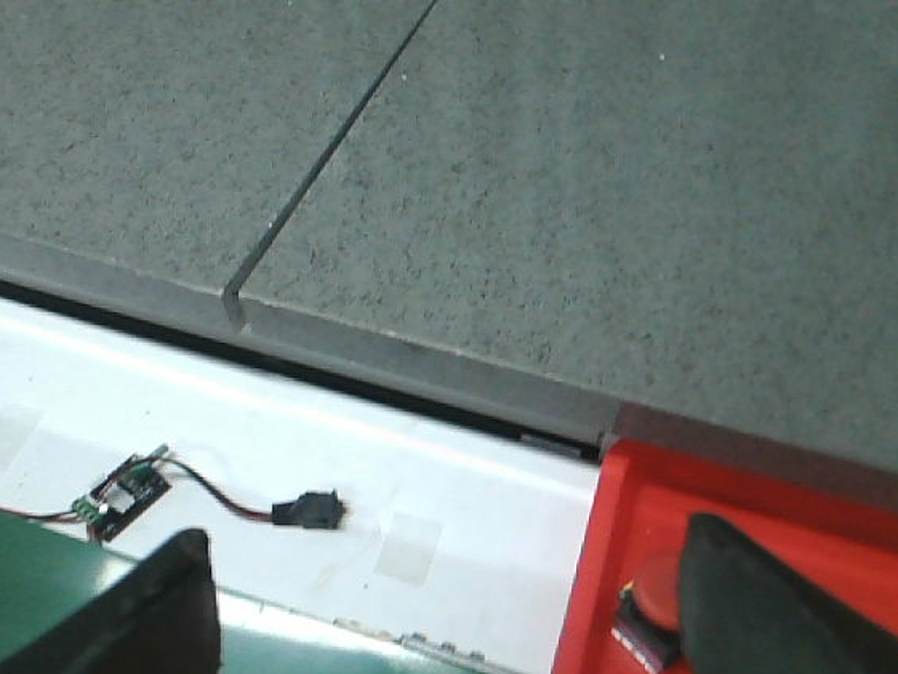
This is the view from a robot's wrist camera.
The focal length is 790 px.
(1) distance from fingertips to the red tray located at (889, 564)? A rough figure will do.
Solution: Approx. 42 cm.
